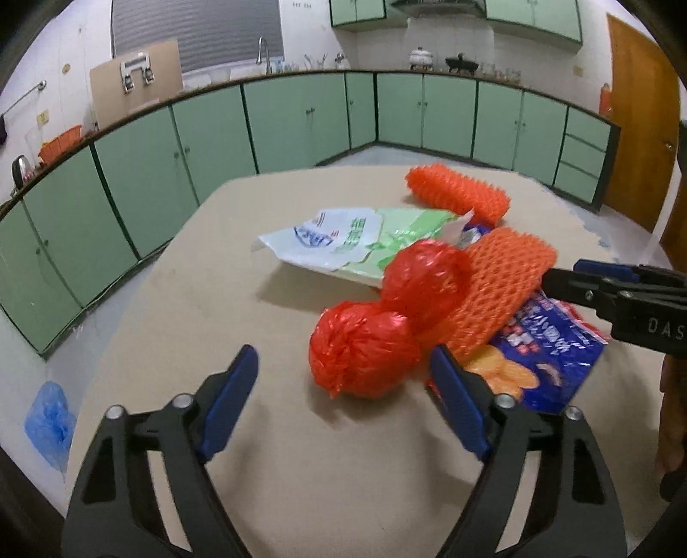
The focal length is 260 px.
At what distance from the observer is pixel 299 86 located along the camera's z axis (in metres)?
1.365

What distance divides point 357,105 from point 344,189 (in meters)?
2.061

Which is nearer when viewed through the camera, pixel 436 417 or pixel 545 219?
pixel 436 417

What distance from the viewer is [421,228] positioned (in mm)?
212

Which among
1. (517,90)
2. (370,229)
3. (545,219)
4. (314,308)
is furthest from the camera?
(517,90)

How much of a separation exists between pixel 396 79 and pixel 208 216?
90.18 inches

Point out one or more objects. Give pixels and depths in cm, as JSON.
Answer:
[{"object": "red plastic bag", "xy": [365, 348], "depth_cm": 11.3}]

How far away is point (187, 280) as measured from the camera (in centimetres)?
22.4

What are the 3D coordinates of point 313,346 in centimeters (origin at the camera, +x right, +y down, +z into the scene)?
(-1.5, 3.1, 12.3)

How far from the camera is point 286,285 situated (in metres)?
0.209

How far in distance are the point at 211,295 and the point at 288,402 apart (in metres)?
0.121

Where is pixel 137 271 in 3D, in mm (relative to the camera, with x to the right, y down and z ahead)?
(-1113, -53, 1090)

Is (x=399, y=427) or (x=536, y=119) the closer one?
(x=399, y=427)

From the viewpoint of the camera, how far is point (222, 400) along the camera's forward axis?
76 mm

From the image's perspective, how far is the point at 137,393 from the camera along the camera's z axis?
0.136 m

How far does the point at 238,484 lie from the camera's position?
100 mm

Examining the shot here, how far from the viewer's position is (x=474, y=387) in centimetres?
8.0

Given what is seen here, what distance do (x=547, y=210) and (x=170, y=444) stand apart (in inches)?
16.86
